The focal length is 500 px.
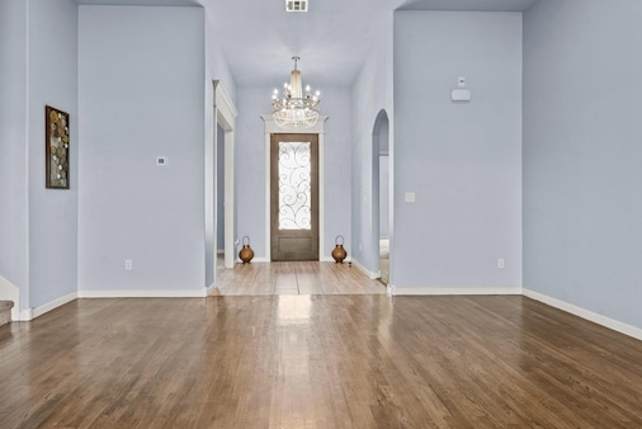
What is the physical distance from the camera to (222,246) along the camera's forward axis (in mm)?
10597

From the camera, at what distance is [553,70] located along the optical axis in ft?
17.0

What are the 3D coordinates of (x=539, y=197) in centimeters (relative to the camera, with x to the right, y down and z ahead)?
(236, -19, 549)

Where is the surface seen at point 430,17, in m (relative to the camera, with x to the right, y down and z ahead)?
(1.27, -2.29, 5.78)

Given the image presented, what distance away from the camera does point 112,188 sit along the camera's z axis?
5.45 meters

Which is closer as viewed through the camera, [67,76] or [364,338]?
[364,338]

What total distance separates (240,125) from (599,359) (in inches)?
283

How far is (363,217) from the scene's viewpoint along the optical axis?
7.86 m

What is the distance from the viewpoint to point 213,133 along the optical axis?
242 inches

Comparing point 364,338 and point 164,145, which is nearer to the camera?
point 364,338

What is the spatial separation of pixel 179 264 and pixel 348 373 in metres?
3.08

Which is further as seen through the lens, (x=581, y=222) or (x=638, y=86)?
(x=581, y=222)

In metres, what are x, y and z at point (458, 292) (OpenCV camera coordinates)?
(1.57, 0.89, 5.80)

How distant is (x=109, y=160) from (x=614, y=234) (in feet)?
16.4

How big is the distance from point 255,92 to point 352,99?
180 cm

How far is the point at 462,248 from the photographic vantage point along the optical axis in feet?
19.1

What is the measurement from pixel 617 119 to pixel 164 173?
14.5ft

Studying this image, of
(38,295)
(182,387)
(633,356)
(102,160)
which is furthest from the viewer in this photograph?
(102,160)

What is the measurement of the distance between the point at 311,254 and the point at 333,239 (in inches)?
19.4

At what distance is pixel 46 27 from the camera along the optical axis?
15.3ft

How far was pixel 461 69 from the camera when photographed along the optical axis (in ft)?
19.1

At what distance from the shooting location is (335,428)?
2.28 m

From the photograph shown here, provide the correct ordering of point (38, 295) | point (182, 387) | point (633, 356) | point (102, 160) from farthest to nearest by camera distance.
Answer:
point (102, 160)
point (38, 295)
point (633, 356)
point (182, 387)
